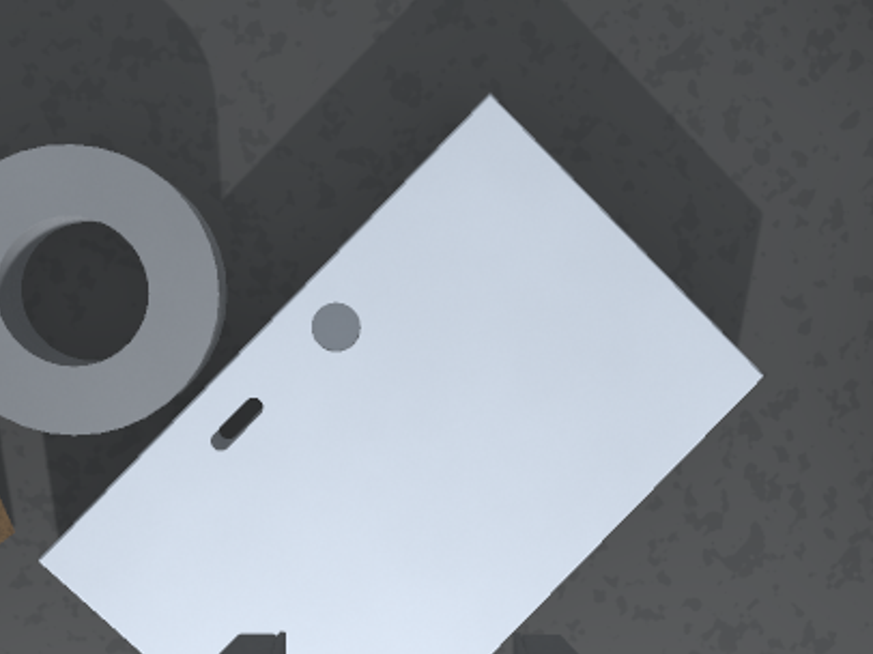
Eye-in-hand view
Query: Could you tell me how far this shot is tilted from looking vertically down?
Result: 6°.
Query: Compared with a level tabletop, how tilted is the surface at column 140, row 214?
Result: 0°.
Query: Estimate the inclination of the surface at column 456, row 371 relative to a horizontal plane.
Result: 0°.
